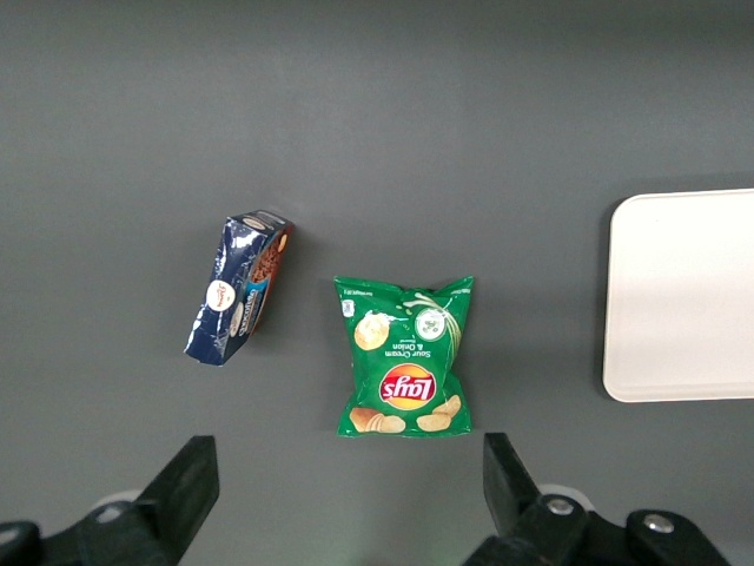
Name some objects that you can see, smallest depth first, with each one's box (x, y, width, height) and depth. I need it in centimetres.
dark blue snack box: [185, 210, 108, 156], 44.7 cm
green chip bag: [335, 277, 139, 160], 51.4 cm
white rectangular tray: [603, 189, 151, 213], 56.4 cm

